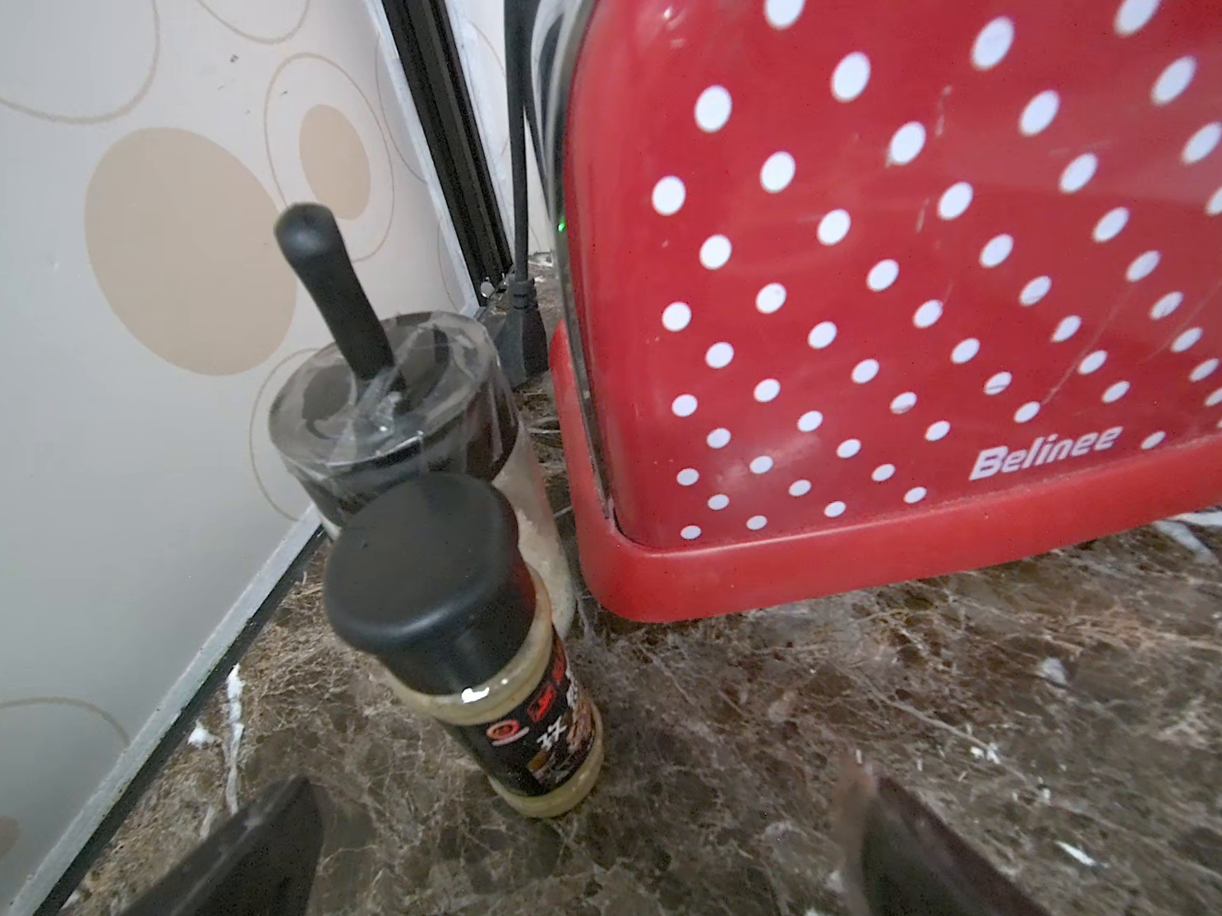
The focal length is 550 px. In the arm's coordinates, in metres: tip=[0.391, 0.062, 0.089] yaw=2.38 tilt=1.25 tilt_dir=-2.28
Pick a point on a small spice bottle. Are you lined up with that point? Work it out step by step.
Small spice bottle: at (435, 597)
Where the gripper would land if lowered straight down: (629, 908)
Offset right in the image ≈ -0.023 m
Offset up in the image ≈ 0.027 m
Image right, in the arm's axes = (cos(yaw), sin(yaw)) = (cos(2.38), sin(2.38)) = (-0.724, 0.690)
Image up, in the arm's axes = (-sin(yaw), cos(yaw)) = (-0.690, -0.724)
Move = offset right × image right + offset up × image up = -0.023 × (-0.724, 0.690) + 0.027 × (-0.690, -0.724) = (-0.002, -0.035) m
New position = tip + move = (0.391, 0.062) + (-0.002, -0.035) = (0.389, 0.027) m
Length of the move = √((-0.002)² + (-0.035)²) = 0.035 m
Lined up (within 0.02 m)? 0.035 ≥ 0.02, so no
